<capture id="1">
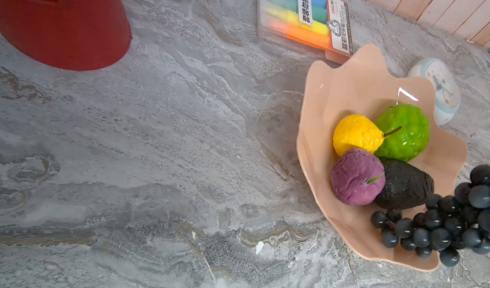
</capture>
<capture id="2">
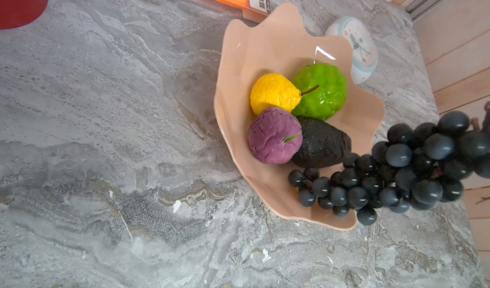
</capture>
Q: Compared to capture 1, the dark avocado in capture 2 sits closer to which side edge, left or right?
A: left
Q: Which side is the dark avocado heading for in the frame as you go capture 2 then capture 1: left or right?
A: right
